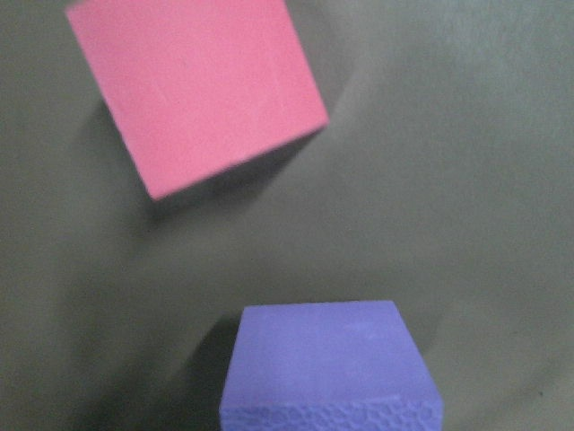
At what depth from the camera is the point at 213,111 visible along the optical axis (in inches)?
4.67

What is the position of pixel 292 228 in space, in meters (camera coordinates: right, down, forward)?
(0.002, 0.006, 0.187)

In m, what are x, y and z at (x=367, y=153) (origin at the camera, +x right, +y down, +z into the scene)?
(0.034, -0.026, 0.178)

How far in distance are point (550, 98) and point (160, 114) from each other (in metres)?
0.153

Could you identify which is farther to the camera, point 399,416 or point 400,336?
point 400,336

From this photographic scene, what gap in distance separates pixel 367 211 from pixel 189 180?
0.295ft

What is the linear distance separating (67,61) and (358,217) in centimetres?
14.3

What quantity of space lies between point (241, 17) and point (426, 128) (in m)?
0.094

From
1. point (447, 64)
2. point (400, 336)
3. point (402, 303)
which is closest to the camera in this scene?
point (400, 336)

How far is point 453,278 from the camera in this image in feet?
0.610

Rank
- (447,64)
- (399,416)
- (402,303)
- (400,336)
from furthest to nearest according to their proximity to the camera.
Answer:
(402,303) > (447,64) > (400,336) > (399,416)

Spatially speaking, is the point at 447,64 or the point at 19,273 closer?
the point at 447,64

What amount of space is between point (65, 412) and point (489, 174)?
9.31 inches

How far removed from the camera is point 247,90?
0.118 metres

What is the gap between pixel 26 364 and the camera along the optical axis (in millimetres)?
209

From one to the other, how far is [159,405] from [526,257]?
189mm

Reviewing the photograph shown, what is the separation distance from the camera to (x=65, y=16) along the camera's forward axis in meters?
0.175

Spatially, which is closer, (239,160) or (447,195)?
(239,160)

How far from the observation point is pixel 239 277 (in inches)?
7.59

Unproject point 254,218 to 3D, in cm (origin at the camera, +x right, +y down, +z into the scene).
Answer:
(-1.5, 0.2, 18.7)

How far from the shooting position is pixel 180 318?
199 millimetres

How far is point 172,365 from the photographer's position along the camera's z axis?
0.669ft

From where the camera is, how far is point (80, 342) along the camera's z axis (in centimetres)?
20.5
